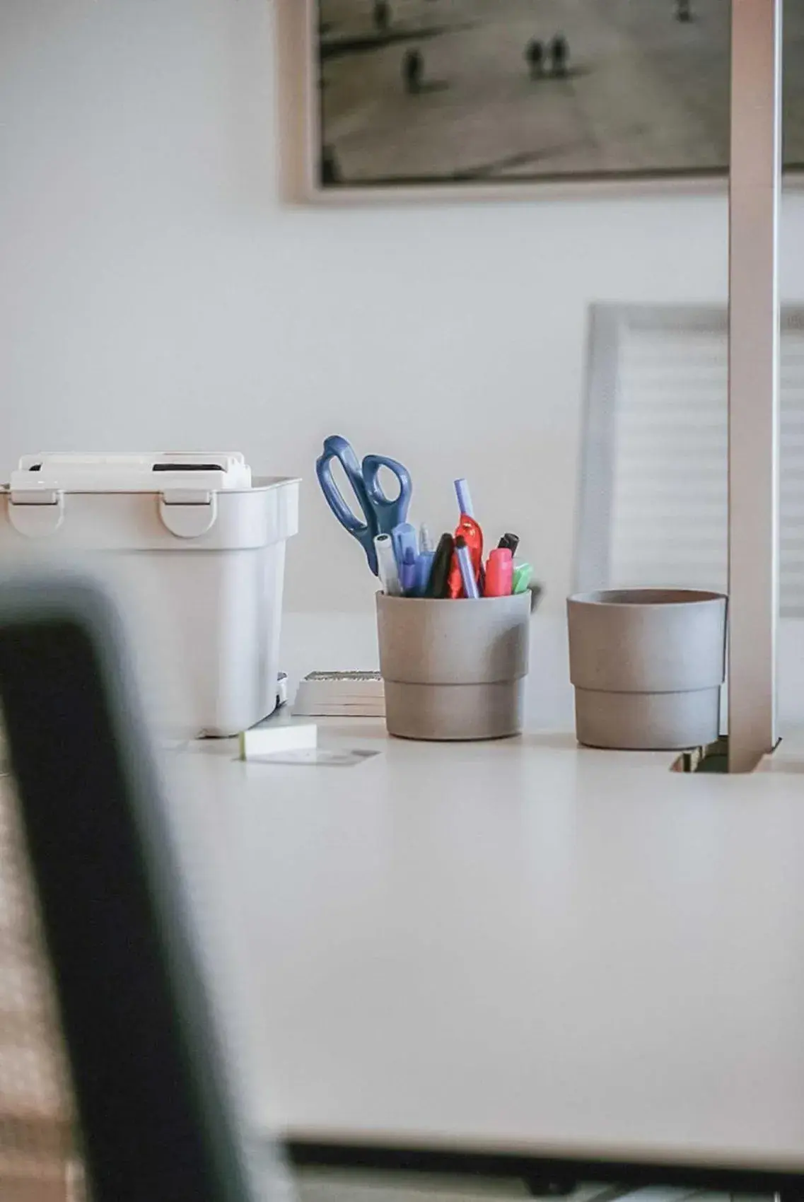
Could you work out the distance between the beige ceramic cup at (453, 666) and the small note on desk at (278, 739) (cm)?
I get 11.5 cm.

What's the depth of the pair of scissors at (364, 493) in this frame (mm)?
Roughly 1508 mm from the viewpoint.

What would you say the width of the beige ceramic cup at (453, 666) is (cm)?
Something like 8.9 cm.

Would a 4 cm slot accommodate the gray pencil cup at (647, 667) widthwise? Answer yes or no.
No.

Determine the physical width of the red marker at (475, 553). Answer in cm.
Around 1.8 cm across.

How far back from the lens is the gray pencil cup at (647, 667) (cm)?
About 139.4 cm from the camera.

